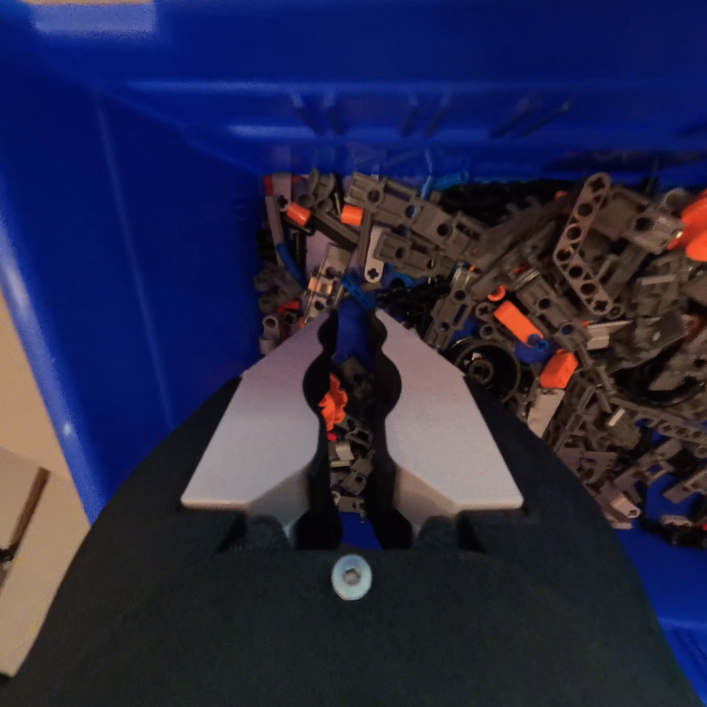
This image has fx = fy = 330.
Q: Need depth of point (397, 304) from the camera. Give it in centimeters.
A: Maybe 14.7 cm.
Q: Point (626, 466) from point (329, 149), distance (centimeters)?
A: Approximately 20.4 cm.
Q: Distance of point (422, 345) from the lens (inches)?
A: Its depth is about 4.3 in.
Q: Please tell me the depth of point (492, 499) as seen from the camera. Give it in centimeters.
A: About 6.4 cm.
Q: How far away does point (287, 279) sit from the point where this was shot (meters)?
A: About 0.143 m.
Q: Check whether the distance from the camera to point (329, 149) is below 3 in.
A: no
